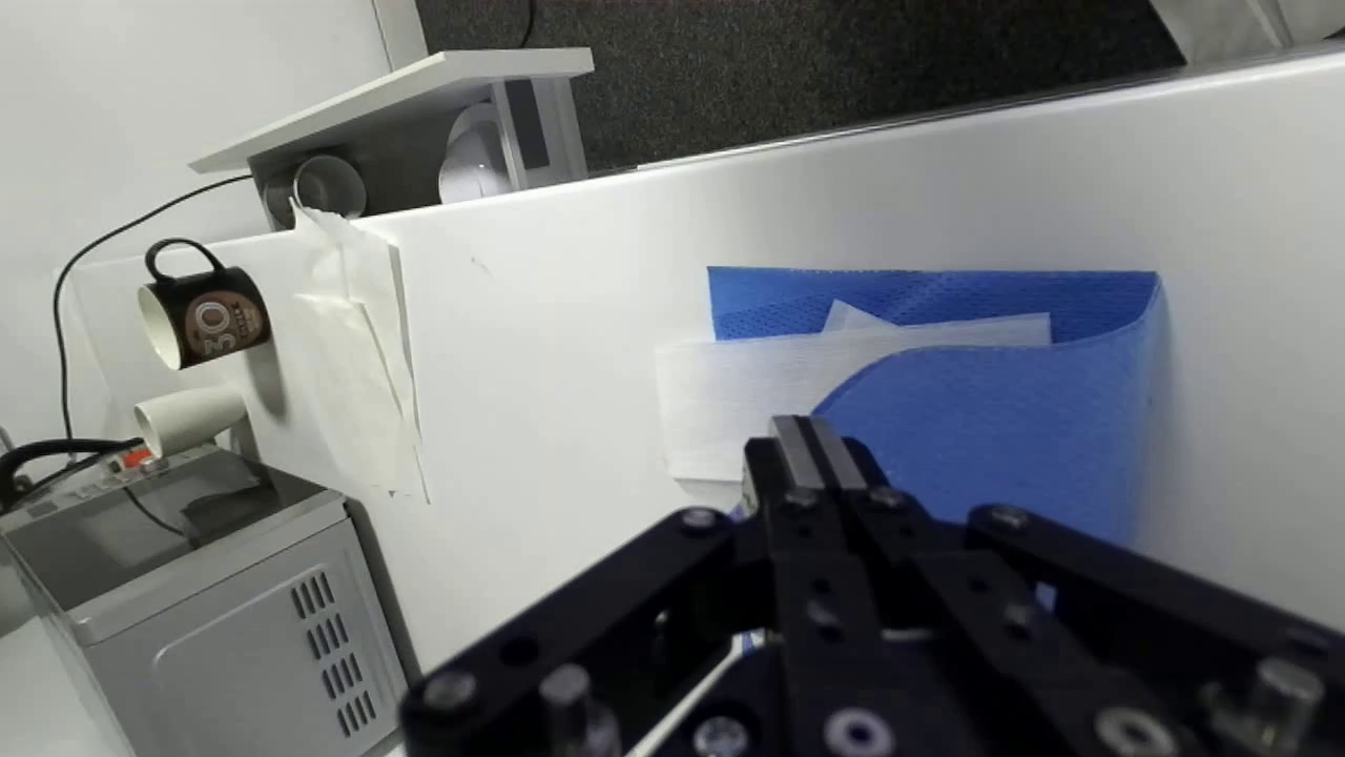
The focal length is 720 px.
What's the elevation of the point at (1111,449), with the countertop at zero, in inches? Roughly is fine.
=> Relative to the countertop, the height of the point at (1111,449) is 1 inch.
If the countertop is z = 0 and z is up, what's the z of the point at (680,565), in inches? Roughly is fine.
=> Measured up from the countertop, the point at (680,565) is at 9 inches.
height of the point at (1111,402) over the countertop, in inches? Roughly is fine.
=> Relative to the countertop, the height of the point at (1111,402) is 1 inch.
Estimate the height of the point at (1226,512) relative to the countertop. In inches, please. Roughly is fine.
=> The point at (1226,512) is 0 inches above the countertop.
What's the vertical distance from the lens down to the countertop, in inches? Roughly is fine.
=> The lens's height over the countertop is 12 inches.
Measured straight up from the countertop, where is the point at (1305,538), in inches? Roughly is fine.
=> The point at (1305,538) is 0 inches above the countertop.
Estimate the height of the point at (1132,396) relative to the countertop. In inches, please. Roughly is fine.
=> The point at (1132,396) is 1 inch above the countertop.
